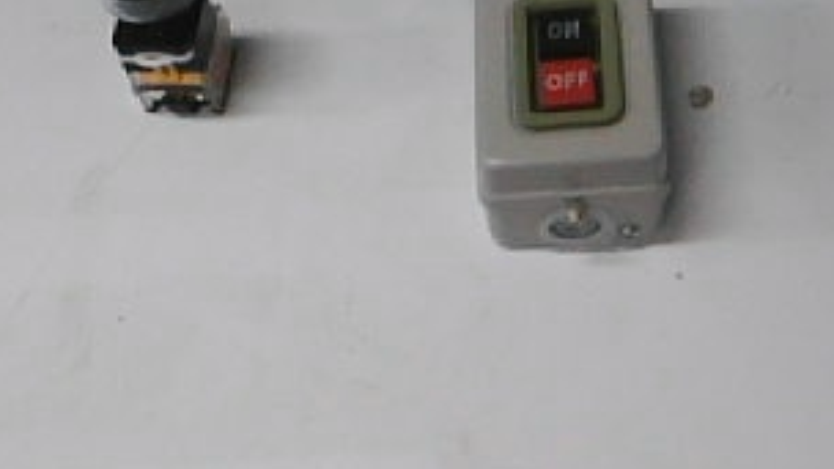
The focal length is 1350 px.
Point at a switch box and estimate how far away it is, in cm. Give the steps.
Location: (569, 100)
Edges: (474, 91), (661, 84)
Span in the image = √((661 − 474)² + (91 − 84)²) = 187 px
True span ≈ 5.7 cm
Depth = focal length × true span ÷ span in the image = 1350 × 5.7 ÷ 187 = 41.1 cm
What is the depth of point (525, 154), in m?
0.402
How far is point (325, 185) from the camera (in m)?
0.464
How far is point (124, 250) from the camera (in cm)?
45.5
